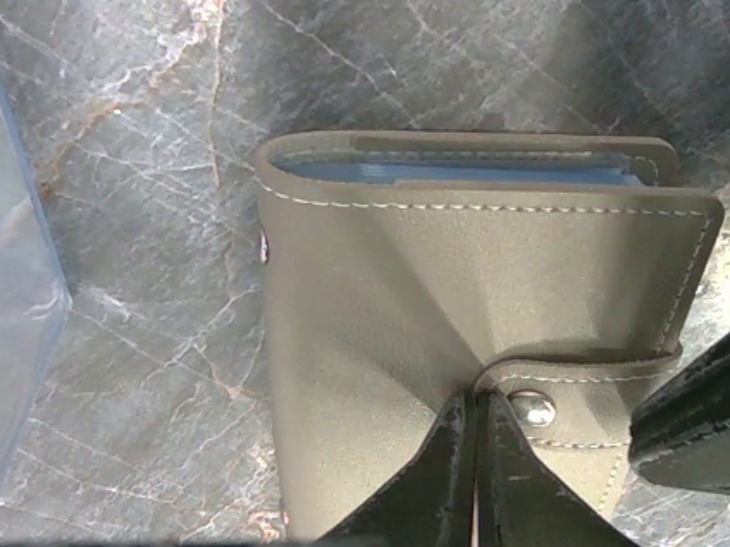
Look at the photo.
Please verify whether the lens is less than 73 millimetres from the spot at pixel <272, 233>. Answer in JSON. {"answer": false}
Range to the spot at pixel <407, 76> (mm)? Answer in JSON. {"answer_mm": 124}
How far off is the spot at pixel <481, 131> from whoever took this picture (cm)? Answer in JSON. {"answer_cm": 12.9}
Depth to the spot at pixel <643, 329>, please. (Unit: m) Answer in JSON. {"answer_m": 0.135}
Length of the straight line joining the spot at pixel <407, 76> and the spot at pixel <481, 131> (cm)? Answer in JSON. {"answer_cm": 1.6}
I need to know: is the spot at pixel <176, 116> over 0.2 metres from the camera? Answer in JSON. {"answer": false}
